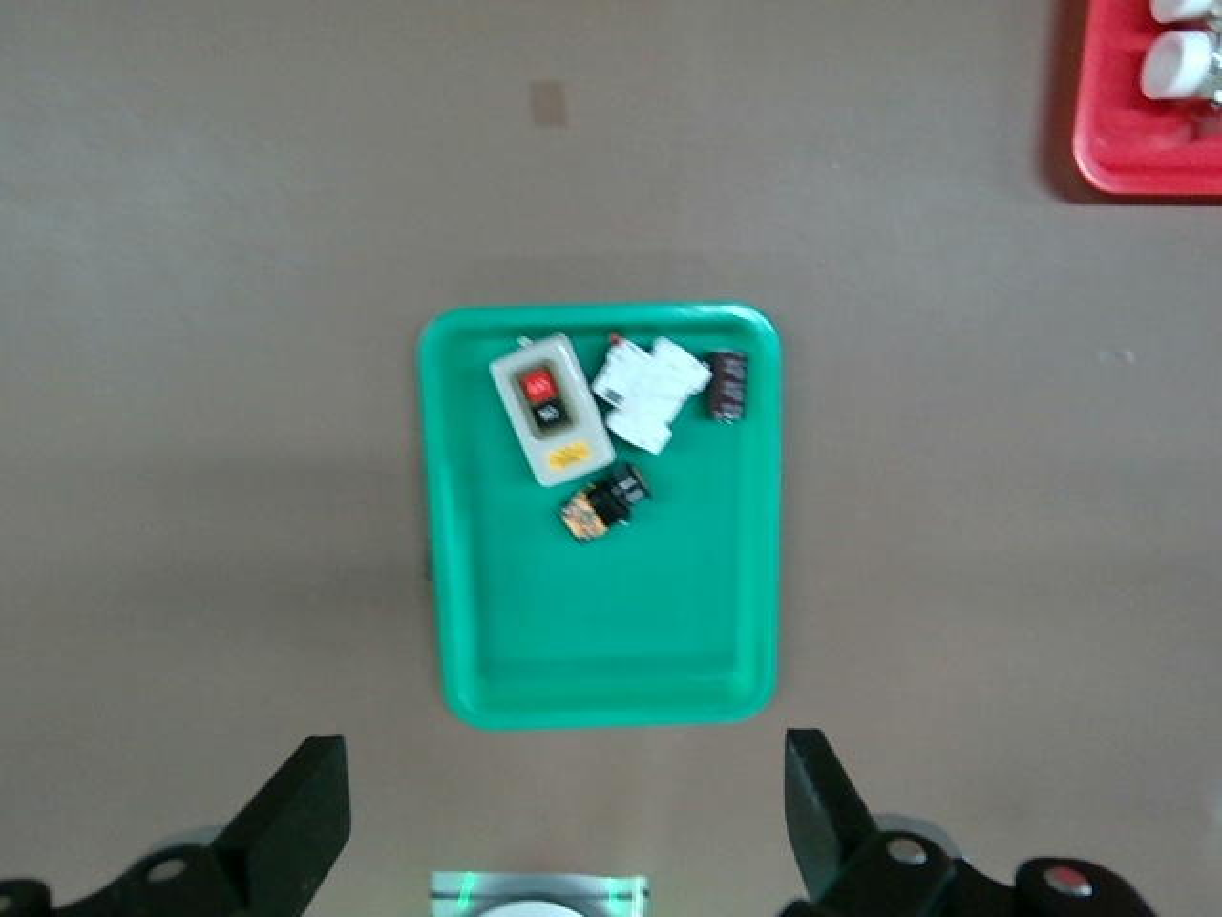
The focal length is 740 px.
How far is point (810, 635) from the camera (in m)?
0.617
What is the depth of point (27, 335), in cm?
55.1
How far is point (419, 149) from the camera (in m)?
0.532
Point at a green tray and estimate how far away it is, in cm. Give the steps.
Pixel: (642, 625)
Edge pixels: (598, 307), (605, 725)
Apparent size = √((605 - 598)² + (725 - 307)²) = 418 px
True size ≈ 33.1 cm
Depth = focal length × true size / apparent size = 740 × 33.1 / 418 = 58.6 cm
